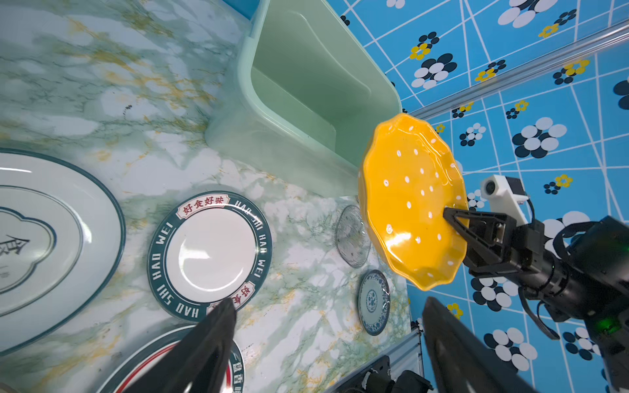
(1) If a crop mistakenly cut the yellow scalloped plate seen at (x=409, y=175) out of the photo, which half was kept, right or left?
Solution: left
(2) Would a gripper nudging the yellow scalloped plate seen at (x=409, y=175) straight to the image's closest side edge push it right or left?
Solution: right
